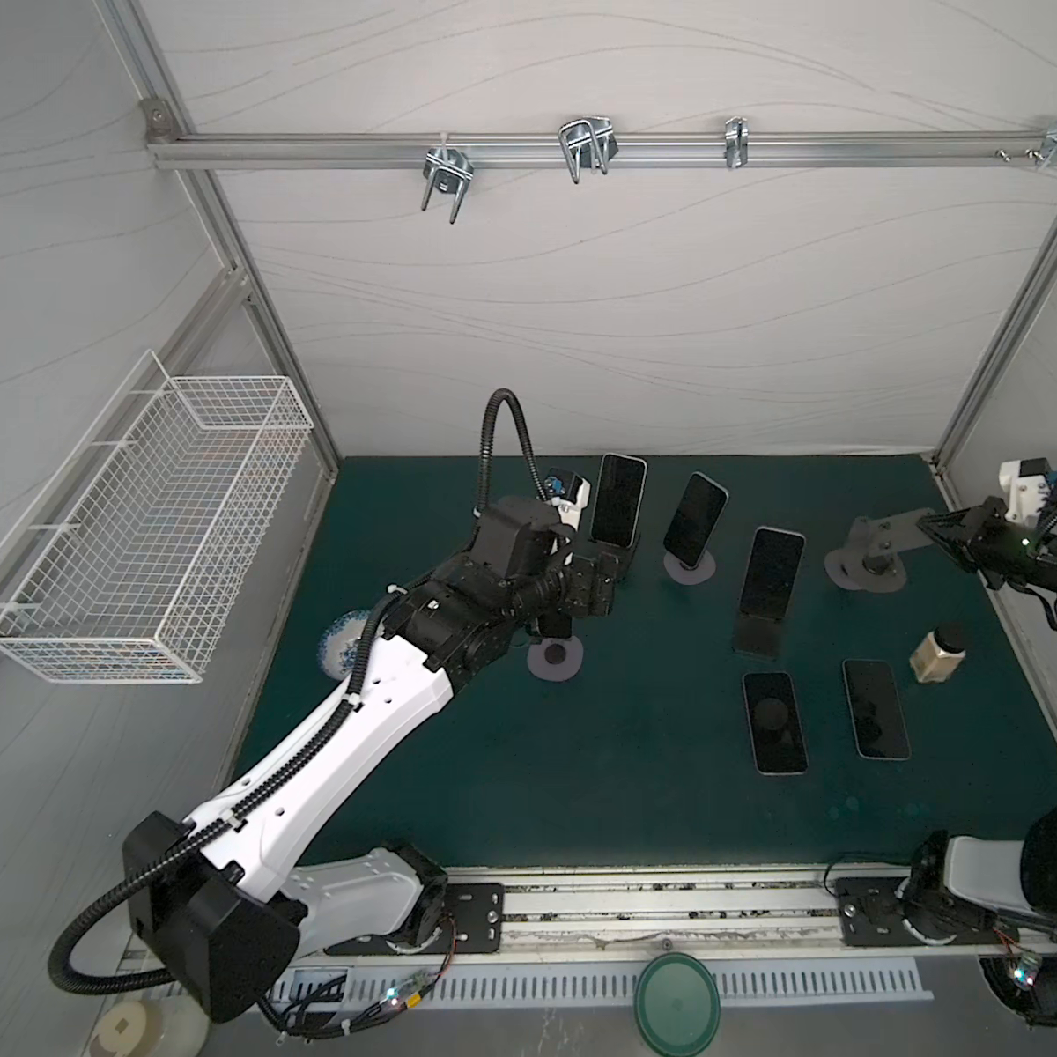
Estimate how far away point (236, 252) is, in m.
0.923
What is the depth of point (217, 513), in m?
0.630
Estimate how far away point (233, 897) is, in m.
0.377
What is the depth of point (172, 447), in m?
0.778
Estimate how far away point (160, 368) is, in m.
0.764
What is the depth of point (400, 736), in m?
0.489
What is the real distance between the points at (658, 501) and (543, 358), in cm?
32.9
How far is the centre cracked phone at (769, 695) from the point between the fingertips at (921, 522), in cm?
32.8
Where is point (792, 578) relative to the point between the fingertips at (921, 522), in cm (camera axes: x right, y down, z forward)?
-12.4, 8.1, 13.4
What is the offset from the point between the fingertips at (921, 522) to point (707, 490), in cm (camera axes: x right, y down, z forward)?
-24.0, -4.8, 17.6
